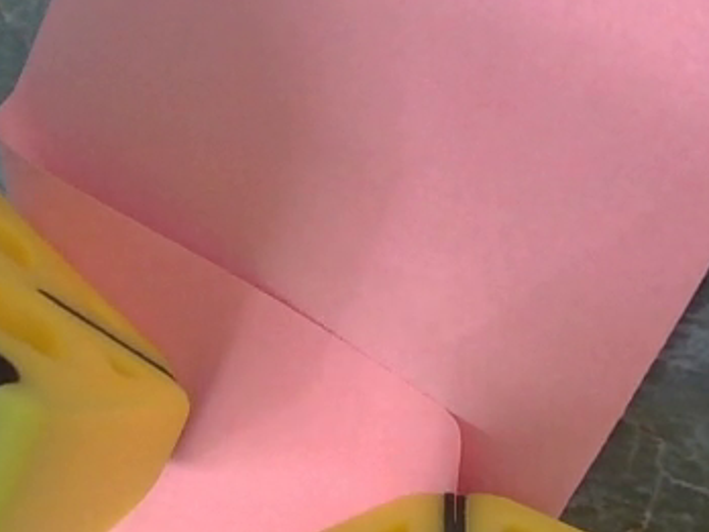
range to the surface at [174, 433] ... 0.101 m
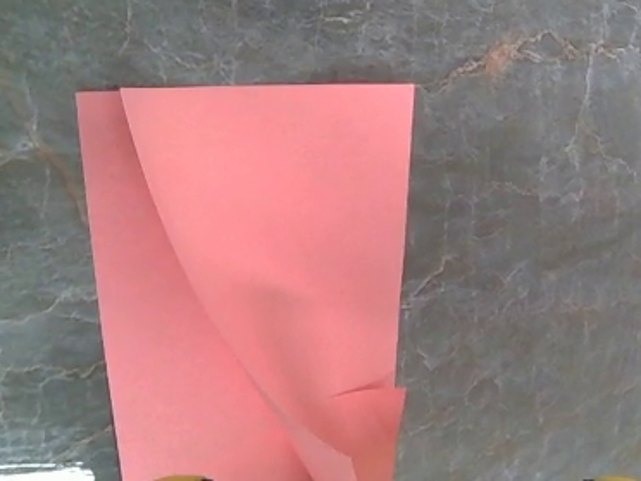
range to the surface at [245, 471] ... 0.198 m
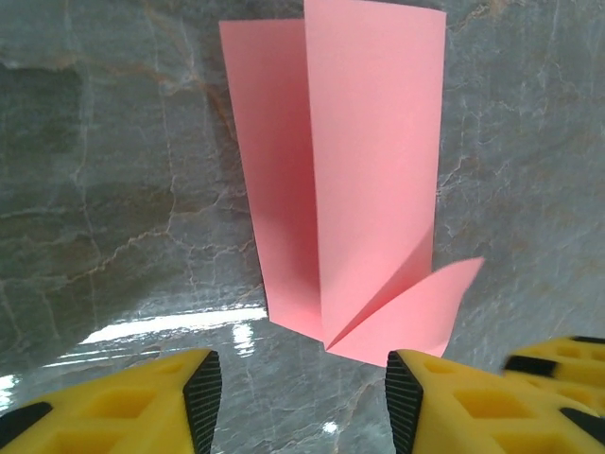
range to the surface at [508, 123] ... 0.204 m
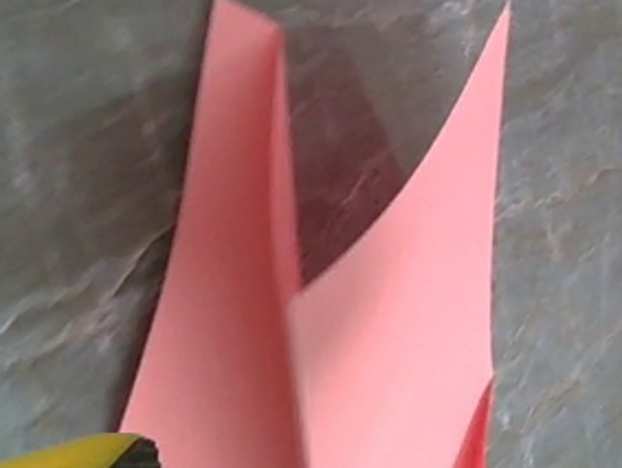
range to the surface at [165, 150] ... 0.142 m
